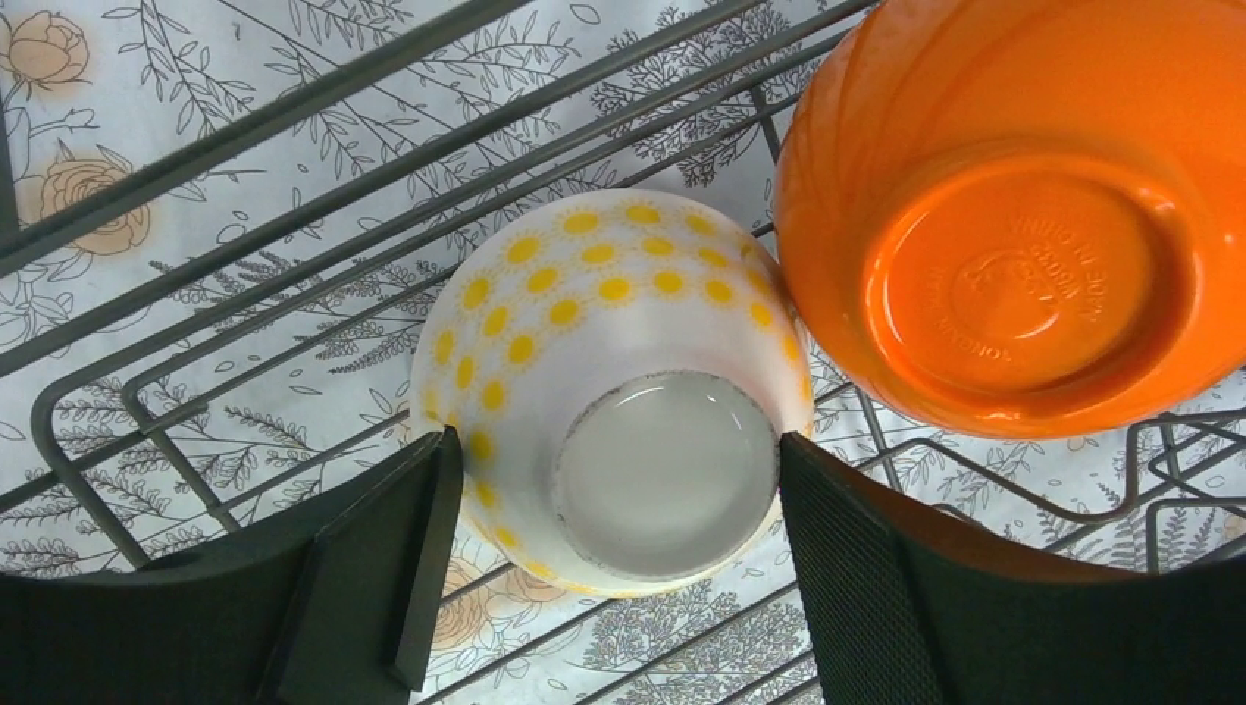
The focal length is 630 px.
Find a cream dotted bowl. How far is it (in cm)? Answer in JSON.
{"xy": [611, 370], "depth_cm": 12.5}
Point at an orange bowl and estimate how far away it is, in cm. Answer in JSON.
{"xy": [1010, 201], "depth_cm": 10.8}
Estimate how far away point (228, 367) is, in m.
0.192
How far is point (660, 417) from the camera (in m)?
0.125
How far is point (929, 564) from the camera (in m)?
0.074
